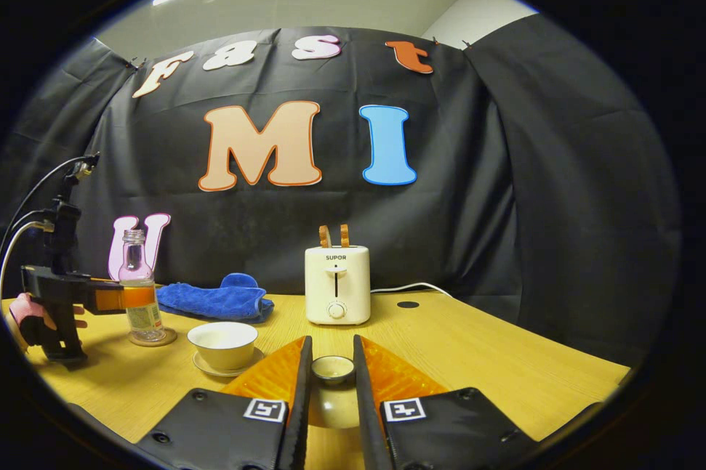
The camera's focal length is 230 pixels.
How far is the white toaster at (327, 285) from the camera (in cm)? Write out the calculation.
Physical size ~ 12.3 cm
Edge pixels: (305, 285), (369, 285)
Size in pixels = 369 - 305 = 64 px
Depth = focal length * physical size / size in pixels = 230 * 12.3 / 64 = 44.2 cm
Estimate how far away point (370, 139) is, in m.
0.638
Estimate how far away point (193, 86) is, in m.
0.593
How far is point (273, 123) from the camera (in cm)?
60.4
